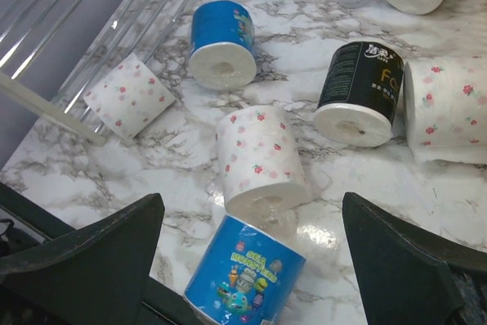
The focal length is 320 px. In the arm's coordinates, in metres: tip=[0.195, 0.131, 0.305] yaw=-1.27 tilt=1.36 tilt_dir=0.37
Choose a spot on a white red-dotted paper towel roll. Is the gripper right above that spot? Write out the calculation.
White red-dotted paper towel roll: at (463, 101)
Going straight down, the gripper lands at: (333, 277)
Error right in the image ≈ 0.168 m
Error up in the image ≈ 0.157 m
Image right, in the arm's axes = (cos(yaw), sin(yaw)) = (cos(-1.27), sin(-1.27)) = (0.296, -0.955)
Image up, in the arm's axes = (-sin(yaw), cos(yaw)) = (0.955, 0.296)
Move = error right × image right + error up × image up = 0.168 × (0.296, -0.955) + 0.157 × (0.955, 0.296) = (0.200, -0.114) m
Goal = tip + move = (0.195, 0.131) + (0.200, -0.114) = (0.395, 0.017) m
Distance to move = √(0.200² + (-0.114)²) = 0.230 m
Lined up (within 0.02 m)? 0.230 ≥ 0.02, so no
